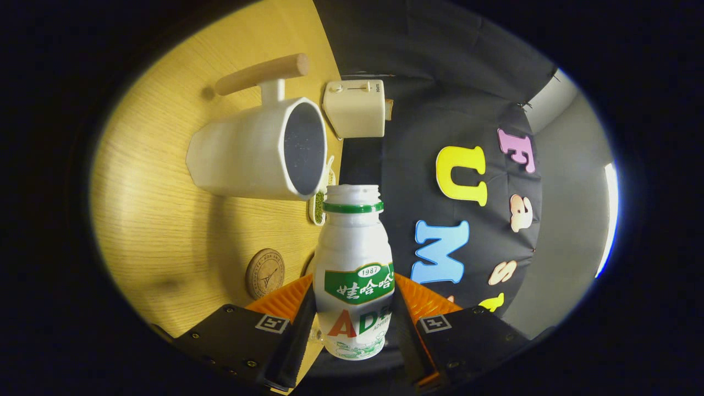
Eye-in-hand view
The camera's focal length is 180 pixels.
Query: Distance of the round cork coaster at pixel (265, 273) from the lens? Roughly is fine.
Result: 19 cm
Query: how far away is the point at (351, 89) from the point at (407, 303)
Roughly is fine.
Result: 45 cm
Query: Can you tell me whether the small white bottle at pixel (355, 264) or the point at (399, 106) is closer to the camera?
Result: The small white bottle at pixel (355, 264)
